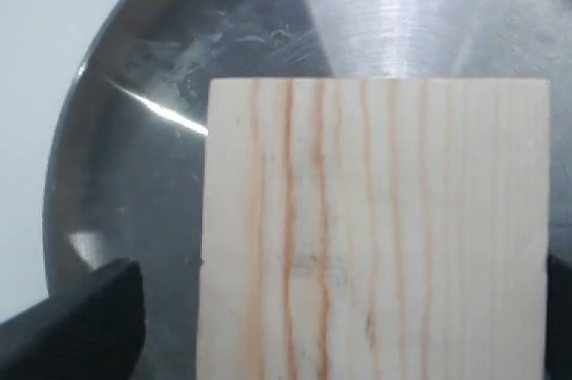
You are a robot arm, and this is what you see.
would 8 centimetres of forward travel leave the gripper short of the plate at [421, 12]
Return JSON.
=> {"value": true}
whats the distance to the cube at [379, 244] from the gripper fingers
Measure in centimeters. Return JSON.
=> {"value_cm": 1.9}
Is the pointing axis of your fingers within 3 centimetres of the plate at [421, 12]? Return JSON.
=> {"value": false}
